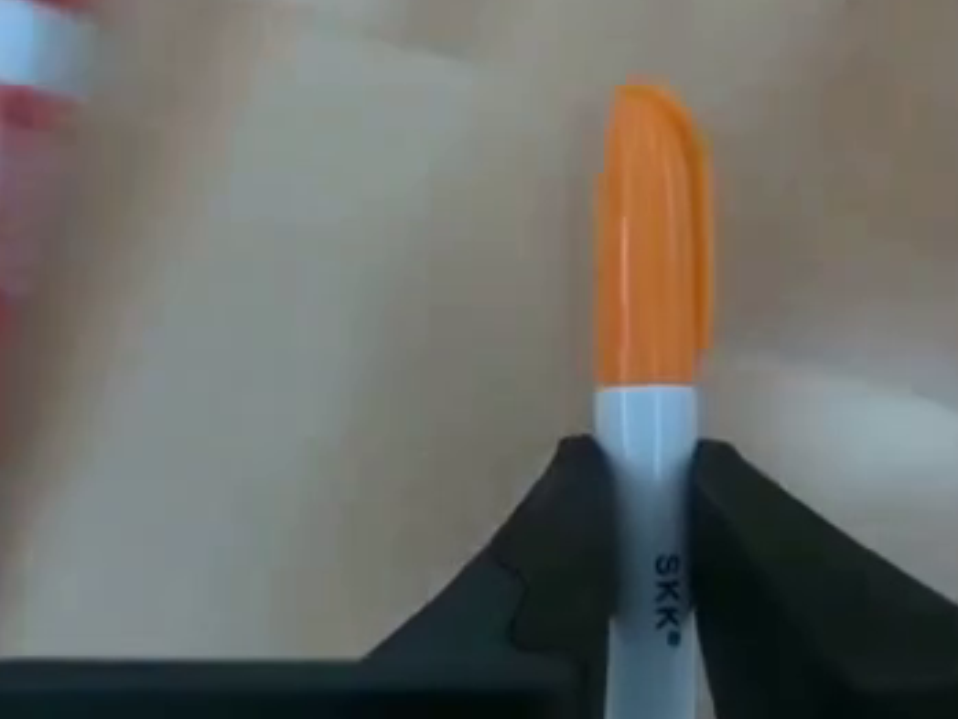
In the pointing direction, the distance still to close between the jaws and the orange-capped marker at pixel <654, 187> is 1.2 cm.
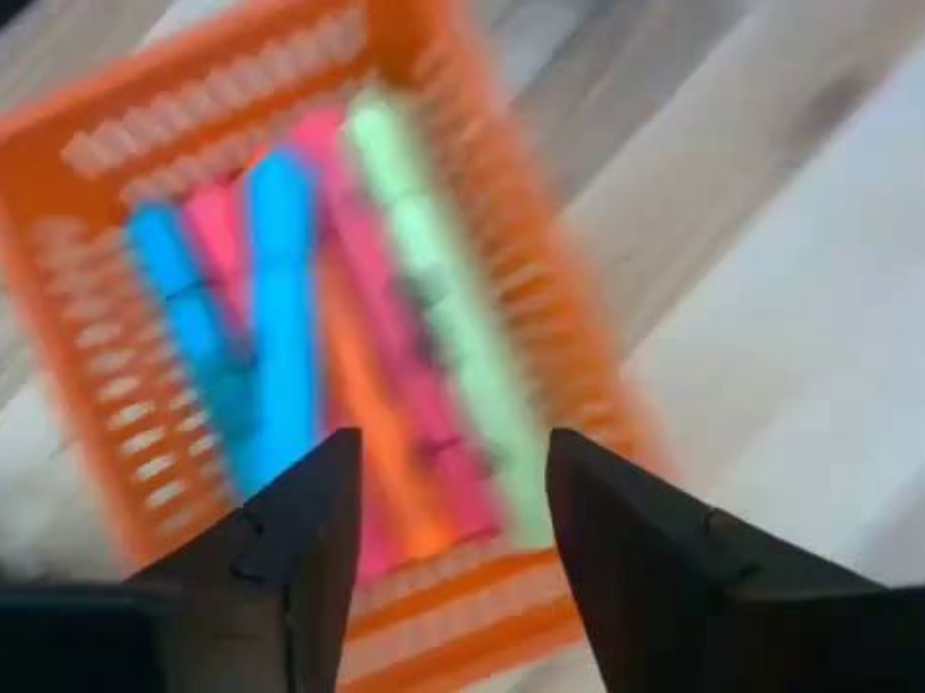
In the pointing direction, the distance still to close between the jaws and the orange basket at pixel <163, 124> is 7.0 cm.
